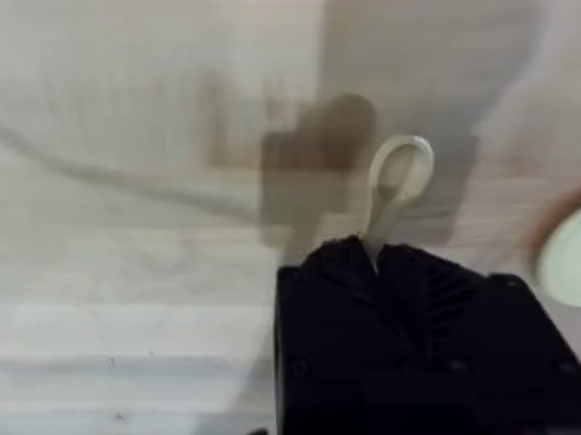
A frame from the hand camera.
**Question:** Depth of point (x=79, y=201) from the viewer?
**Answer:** About 22.9 cm

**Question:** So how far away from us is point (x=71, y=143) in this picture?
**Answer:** About 21.1 cm

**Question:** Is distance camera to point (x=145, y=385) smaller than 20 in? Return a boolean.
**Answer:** True

